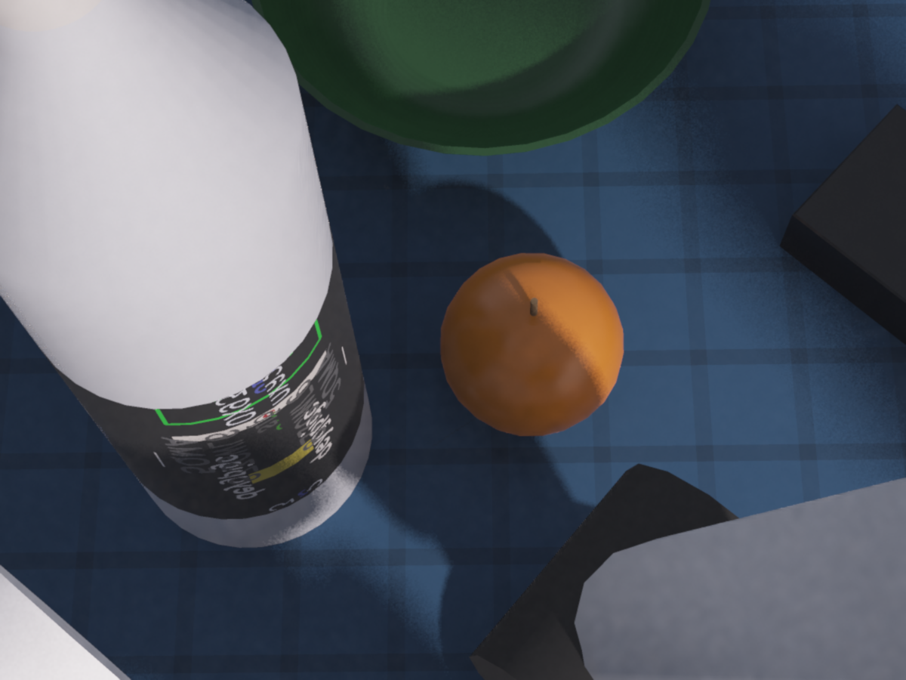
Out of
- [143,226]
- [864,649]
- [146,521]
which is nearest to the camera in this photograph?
[864,649]

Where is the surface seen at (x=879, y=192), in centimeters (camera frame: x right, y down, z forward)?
(15.7, -5.4, 58.1)

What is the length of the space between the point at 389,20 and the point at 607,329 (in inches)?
7.06

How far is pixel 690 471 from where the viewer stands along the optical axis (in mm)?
574

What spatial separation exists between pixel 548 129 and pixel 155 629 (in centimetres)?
23.5

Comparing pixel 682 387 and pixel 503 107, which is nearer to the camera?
pixel 682 387

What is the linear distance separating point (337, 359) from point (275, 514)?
0.09 meters

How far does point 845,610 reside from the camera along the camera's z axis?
0.24 m

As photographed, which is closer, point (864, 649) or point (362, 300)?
point (864, 649)

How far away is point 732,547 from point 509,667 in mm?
112

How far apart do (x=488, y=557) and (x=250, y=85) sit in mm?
260

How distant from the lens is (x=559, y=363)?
53.1 cm

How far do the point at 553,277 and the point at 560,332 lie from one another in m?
0.02

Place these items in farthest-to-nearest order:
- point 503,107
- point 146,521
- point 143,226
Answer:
1. point 503,107
2. point 146,521
3. point 143,226

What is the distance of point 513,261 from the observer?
54.9 cm

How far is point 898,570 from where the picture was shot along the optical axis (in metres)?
0.23

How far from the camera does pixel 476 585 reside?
0.56 metres

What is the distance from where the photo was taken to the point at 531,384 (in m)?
0.53

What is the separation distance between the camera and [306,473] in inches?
20.21

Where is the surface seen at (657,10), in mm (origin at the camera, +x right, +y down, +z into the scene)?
(81, -129, 619)

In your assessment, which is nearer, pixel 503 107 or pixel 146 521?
pixel 146 521

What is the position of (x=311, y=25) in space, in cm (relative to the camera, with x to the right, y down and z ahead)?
(-5.6, -12.4, 62.2)

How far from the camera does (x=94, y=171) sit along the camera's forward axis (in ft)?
1.08
